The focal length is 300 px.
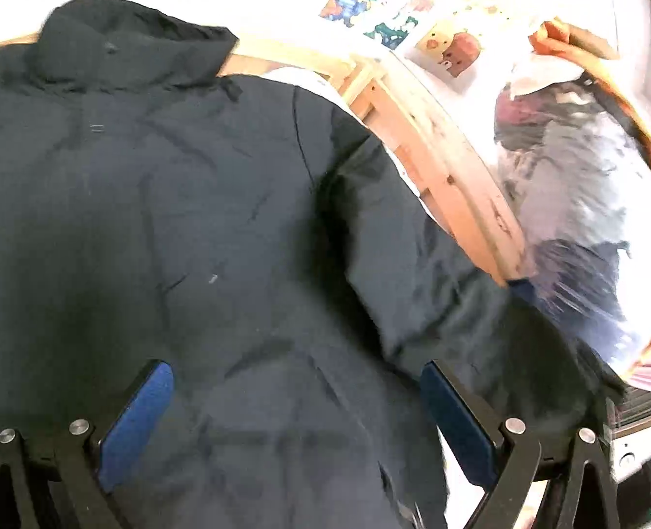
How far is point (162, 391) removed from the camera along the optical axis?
0.289 feet

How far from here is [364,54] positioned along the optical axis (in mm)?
636

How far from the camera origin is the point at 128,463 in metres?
0.06

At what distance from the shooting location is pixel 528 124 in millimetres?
408

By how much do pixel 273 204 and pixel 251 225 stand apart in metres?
0.03

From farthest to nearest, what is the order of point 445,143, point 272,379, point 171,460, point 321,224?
point 445,143
point 321,224
point 272,379
point 171,460

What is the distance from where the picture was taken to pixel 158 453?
139mm

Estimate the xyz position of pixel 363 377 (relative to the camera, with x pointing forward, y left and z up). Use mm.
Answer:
(242, -34, -95)

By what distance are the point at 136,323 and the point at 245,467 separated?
11.9 cm

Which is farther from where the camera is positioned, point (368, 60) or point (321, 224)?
point (368, 60)

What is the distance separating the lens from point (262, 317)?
220 millimetres

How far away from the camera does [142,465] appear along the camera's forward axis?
0.13 meters

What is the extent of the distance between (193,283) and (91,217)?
93 mm

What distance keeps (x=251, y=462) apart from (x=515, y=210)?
57.5 cm

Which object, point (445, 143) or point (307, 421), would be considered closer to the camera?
point (307, 421)

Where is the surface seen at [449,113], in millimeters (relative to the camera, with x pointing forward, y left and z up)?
(556, -272, 325)

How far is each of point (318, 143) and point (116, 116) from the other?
0.21 meters

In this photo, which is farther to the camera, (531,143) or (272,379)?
(531,143)

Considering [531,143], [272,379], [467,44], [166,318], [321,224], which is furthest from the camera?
[467,44]

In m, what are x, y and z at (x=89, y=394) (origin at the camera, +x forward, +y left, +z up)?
(0.131, 0.144, -0.080)

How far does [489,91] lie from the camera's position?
2.944 feet

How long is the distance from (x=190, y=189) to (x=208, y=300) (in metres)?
0.09

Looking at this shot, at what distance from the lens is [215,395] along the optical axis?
7.03 inches
